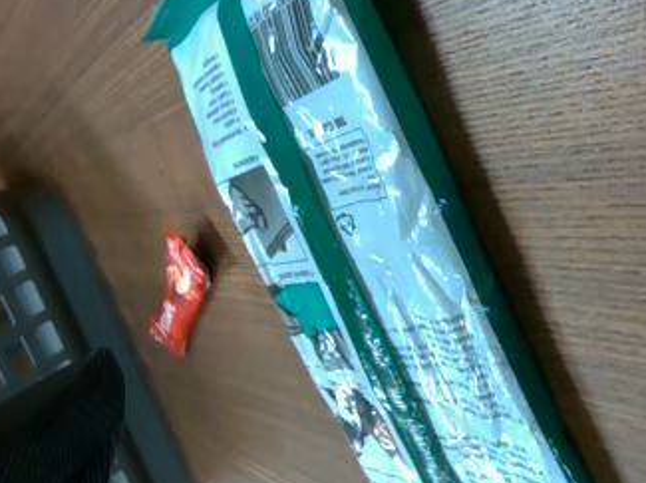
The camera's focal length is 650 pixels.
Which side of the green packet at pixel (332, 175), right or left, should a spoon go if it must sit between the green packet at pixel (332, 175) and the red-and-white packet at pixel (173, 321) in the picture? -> Left
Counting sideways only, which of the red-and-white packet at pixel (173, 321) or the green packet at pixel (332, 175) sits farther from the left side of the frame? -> The green packet
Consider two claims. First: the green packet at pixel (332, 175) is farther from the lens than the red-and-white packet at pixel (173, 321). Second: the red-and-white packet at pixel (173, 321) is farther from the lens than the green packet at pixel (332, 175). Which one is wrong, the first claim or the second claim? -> The first claim
